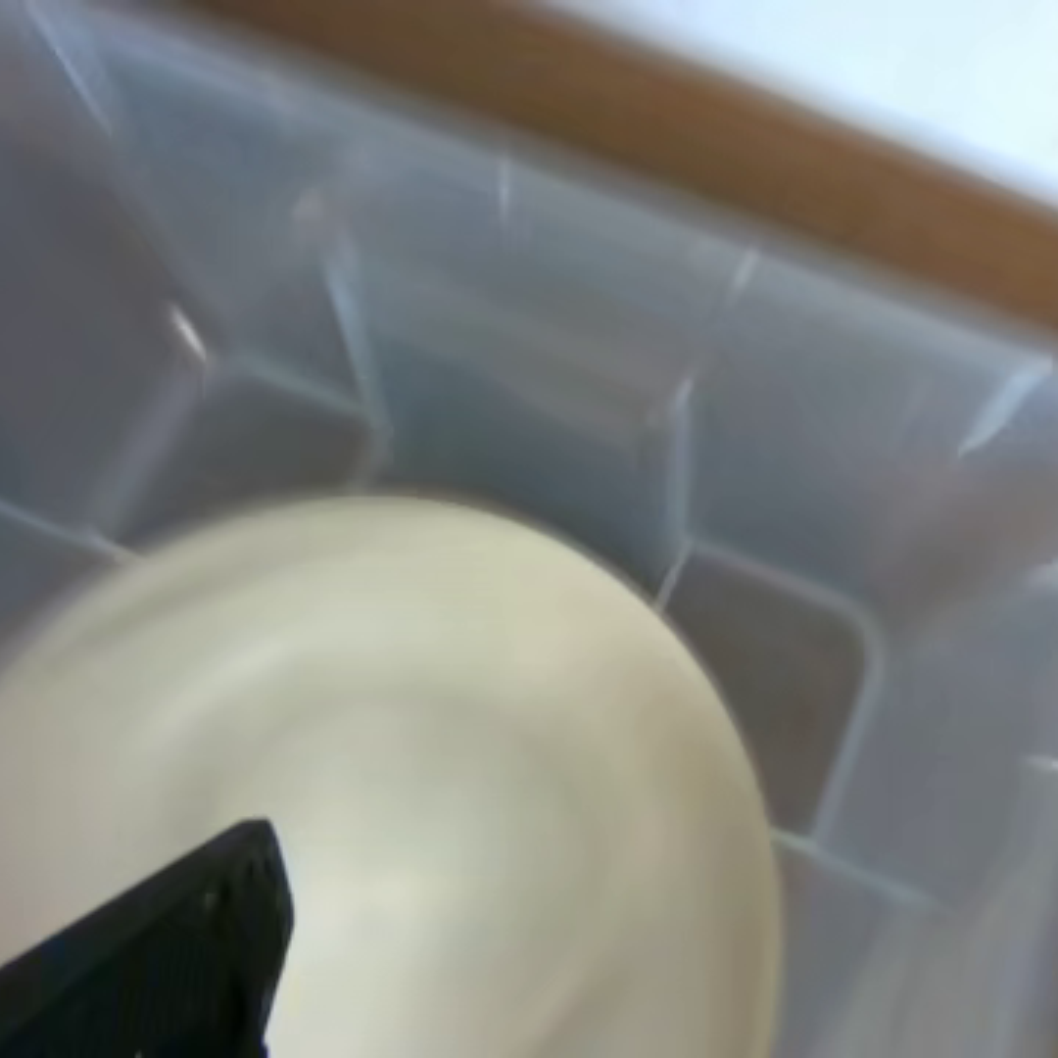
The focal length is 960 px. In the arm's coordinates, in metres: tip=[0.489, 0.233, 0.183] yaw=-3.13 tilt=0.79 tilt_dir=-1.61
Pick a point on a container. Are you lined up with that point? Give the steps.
Container: at (39, 380)
Where the gripper would land, going straight down: (633, 883)
Error right in the picture ≈ -0.197 m
Error up in the picture ≈ 0.152 m
Picture right, in the arm's axes = (cos(yaw), sin(yaw)) = (cos(-3.13), sin(-3.13)) = (-1.000, -0.012)
Picture up, in the arm's axes = (-sin(yaw), cos(yaw)) = (0.012, -1.000)
Move = error right × picture right + error up × picture up = -0.197 × (-1.000, -0.012) + 0.152 × (0.012, -1.000) = (0.199, -0.150) m
New position = tip + move = (0.489, 0.233) + (0.199, -0.150) = (0.688, 0.083) m
Length of the move = √(0.199² + (-0.150)²) = 0.249 m
Lined up (within 0.02 m)? 0.249 ≥ 0.02, so no
